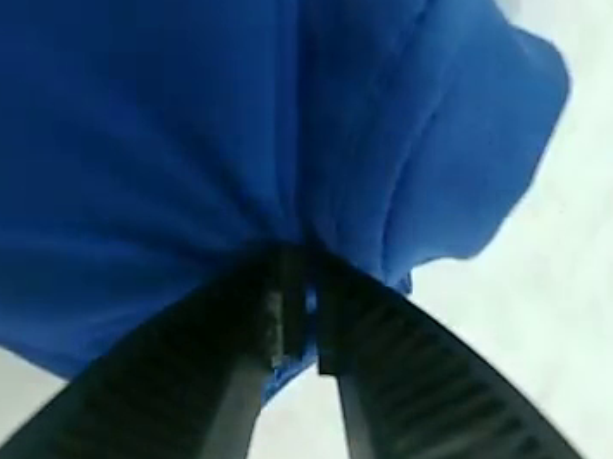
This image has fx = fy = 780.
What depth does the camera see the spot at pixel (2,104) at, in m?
0.125 metres

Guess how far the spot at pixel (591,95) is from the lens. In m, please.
0.125 metres

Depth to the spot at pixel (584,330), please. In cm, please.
14.8 centimetres

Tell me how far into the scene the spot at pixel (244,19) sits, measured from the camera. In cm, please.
11.8 centimetres

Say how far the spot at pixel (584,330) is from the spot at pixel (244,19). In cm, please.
8.6 centimetres

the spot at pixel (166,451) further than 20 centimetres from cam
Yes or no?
no

